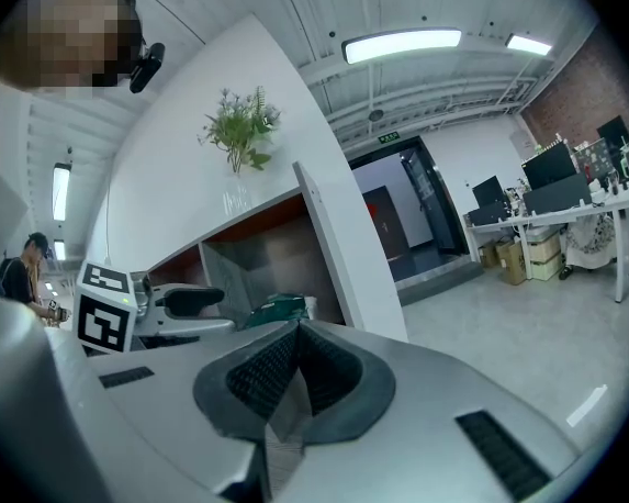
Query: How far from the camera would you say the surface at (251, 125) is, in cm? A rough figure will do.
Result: About 30cm
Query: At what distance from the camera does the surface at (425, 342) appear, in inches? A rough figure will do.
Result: About 71in
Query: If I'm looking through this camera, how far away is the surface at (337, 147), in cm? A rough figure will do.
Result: About 37cm
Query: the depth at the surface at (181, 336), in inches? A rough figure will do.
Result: About 6in
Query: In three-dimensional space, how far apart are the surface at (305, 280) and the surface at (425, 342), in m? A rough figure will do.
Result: About 2.30m
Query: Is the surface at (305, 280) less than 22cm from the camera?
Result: No
